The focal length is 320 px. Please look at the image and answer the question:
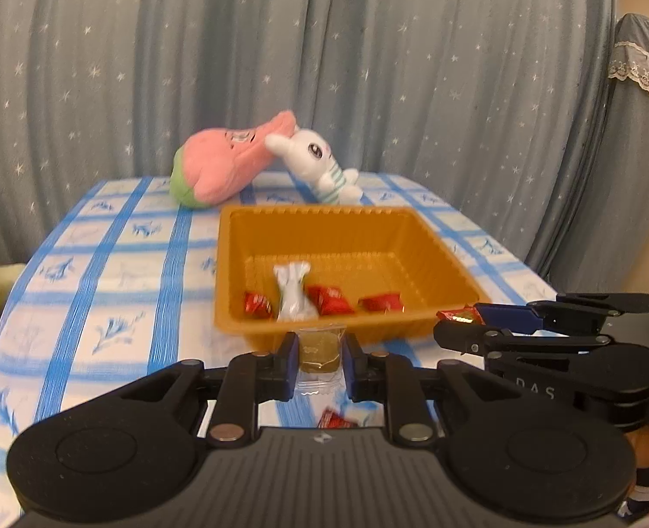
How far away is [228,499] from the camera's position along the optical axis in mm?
41

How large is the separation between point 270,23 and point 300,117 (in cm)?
24.6

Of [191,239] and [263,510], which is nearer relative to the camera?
[263,510]

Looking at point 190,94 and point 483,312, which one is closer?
point 483,312

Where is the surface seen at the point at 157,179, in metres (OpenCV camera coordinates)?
(-0.378, -0.191, 0.645)

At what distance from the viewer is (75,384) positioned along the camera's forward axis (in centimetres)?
21.8

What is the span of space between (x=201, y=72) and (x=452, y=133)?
713 millimetres

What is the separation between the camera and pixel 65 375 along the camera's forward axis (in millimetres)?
222

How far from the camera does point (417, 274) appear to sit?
1.375 ft

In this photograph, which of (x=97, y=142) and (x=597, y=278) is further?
(x=597, y=278)

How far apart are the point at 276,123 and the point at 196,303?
13.29 inches

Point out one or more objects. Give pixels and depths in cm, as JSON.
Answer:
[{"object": "pink plush toy", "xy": [226, 165], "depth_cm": 48.1}, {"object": "blue-checked cloth", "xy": [114, 268], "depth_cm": 36.2}, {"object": "white wrapped snack", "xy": [291, 291], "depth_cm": 34.2}, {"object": "white bunny toy", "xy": [318, 161], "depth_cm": 51.6}, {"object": "orange tray", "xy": [331, 230], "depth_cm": 43.6}, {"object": "golden sweet", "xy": [320, 349], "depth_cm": 13.9}]

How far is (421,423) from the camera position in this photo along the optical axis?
6.3 centimetres

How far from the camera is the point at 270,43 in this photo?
0.56m

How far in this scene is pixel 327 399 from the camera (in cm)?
26.5

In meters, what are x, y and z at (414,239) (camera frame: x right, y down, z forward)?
(0.124, -0.033, 0.434)

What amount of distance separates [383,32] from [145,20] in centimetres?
59.0

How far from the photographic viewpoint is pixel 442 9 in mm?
639
